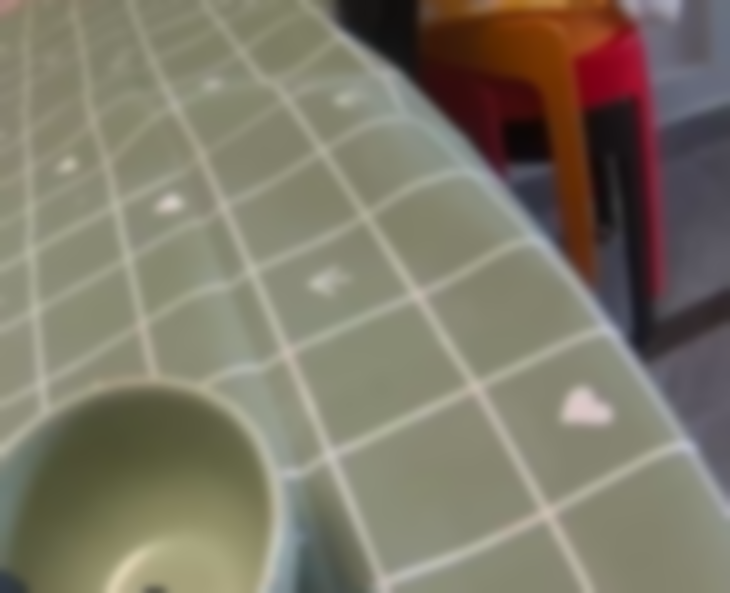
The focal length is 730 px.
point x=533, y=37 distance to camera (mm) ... 713
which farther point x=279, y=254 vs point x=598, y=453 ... point x=279, y=254
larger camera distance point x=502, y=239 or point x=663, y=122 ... point x=663, y=122
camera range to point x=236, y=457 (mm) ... 176
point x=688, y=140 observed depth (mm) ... 1344
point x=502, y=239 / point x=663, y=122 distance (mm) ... 1211
